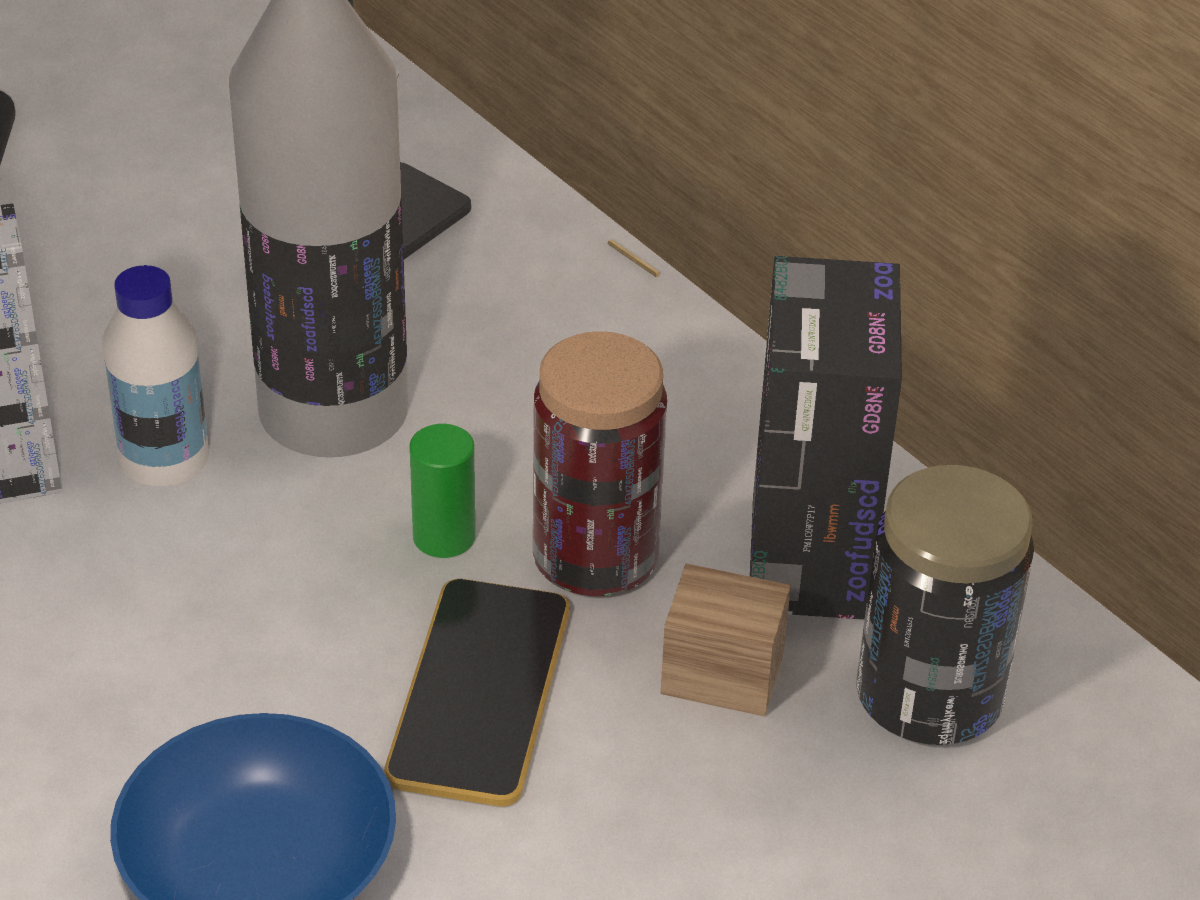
depth of the cylinder at x=443, y=490

It's about 1.39 metres away.

How far does the spot at x=109, y=195 lie from the point of view of this shot?

1.66 metres or so.

depth from camera for the block at x=724, y=639

1.32 metres, roughly.

Range to the jar at x=598, y=463?

I'd say 1.34 metres.

